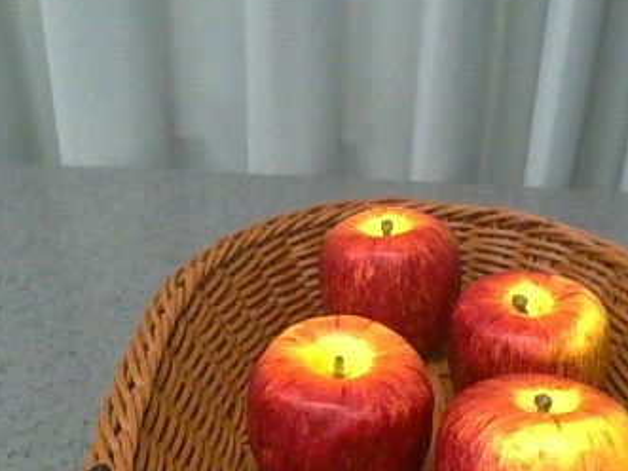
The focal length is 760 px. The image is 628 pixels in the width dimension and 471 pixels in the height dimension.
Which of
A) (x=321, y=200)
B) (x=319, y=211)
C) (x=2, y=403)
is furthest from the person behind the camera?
(x=321, y=200)

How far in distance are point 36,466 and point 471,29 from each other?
1.547 feet

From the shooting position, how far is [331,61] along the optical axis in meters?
0.652

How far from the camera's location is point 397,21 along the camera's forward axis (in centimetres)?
64.4

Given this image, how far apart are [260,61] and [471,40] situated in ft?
0.564

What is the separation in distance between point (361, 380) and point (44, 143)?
1.843 feet

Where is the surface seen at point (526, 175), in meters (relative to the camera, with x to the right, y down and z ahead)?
(0.187, -0.052, 0.665)

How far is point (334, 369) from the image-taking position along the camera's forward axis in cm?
26.3

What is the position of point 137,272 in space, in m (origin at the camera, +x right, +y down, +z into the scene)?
(-0.113, 0.025, 0.493)

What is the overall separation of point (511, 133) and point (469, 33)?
99 millimetres

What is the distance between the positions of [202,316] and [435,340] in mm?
111

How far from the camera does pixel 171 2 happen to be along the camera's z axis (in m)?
0.672

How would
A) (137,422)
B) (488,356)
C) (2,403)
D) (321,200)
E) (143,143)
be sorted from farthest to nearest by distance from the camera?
(143,143), (321,200), (2,403), (488,356), (137,422)

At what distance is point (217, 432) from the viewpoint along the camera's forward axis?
1.007 ft

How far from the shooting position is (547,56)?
621 millimetres

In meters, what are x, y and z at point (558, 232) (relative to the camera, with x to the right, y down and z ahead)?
(0.128, -0.001, 0.391)

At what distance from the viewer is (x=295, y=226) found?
40.4 cm

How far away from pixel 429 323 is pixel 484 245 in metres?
0.080

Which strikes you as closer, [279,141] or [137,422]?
[137,422]

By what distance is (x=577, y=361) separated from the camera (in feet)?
0.947

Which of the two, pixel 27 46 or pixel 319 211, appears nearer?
pixel 319 211

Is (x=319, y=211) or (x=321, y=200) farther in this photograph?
(x=321, y=200)

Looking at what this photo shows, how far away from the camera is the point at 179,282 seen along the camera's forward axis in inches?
13.50
